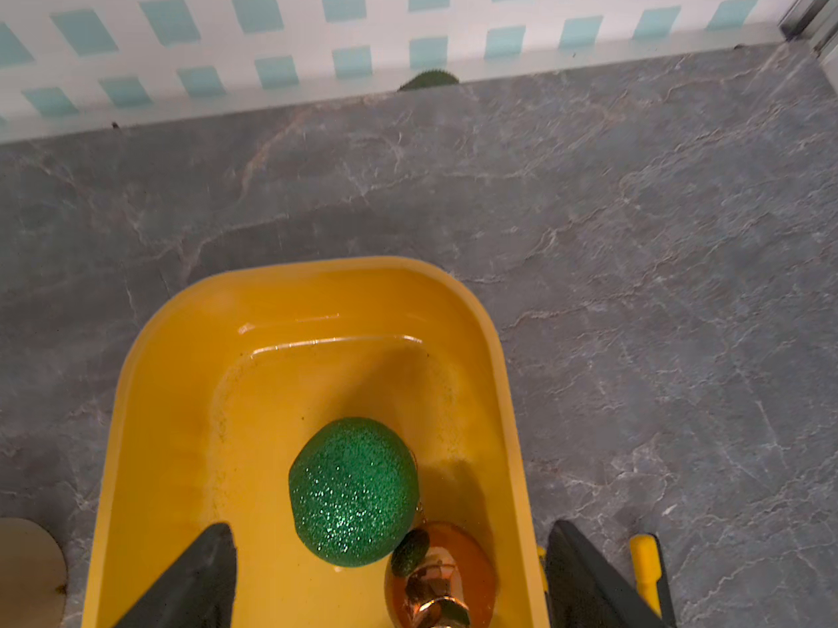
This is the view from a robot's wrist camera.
(1) Before the grasp: does the green bauble at [353, 472] fit within a 0.9 inches grip aperture?
Solution: No
(2) What's the camera's distance to the shiny copper ornament at [441, 580]? Report lengths in inches.
Solution: Roughly 7.2 inches
(3) distance camera the green bauble at [353, 472]
Report lengths in inches.
Solution: Roughly 7.3 inches
